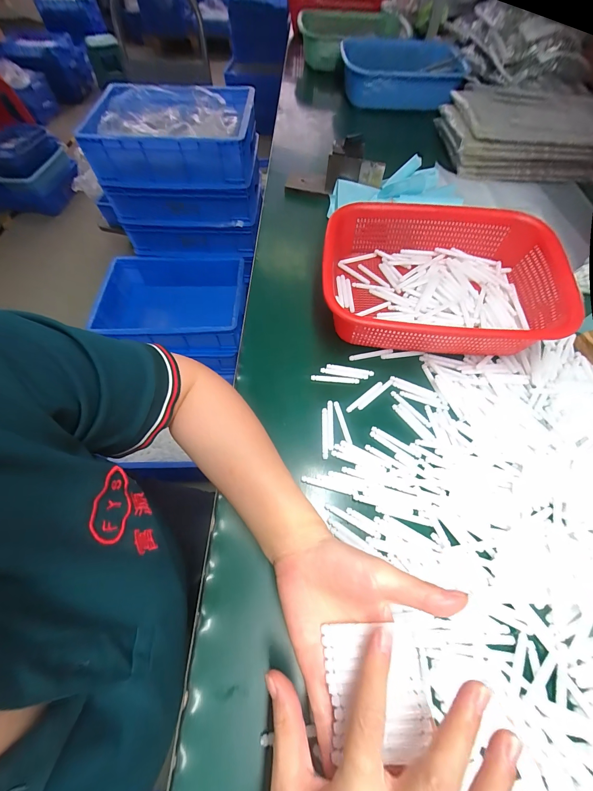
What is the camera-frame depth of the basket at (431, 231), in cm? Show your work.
Edges: (320, 275), (578, 287)
Physical span across the line of sight ~ 33.6 cm
Span in the image = sqrt((578 - 320)**2 + (287 - 275)**2) = 258 px
Focal length ~ 300 px
Distance = focal length * physical span / span in the image = 300 * 33.6 / 258 = 39.1 cm
